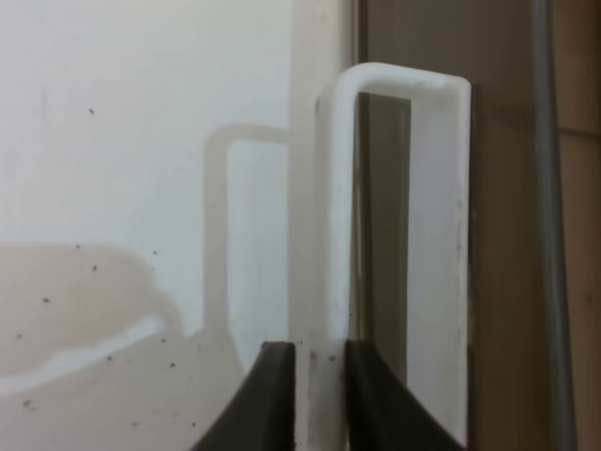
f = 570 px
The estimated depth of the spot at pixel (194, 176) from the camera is 17.3 centimetres.
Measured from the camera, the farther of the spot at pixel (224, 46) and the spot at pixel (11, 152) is the spot at pixel (224, 46).
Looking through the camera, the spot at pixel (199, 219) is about 17.3 centimetres away.
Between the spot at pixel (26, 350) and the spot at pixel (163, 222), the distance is 4.9 centimetres.
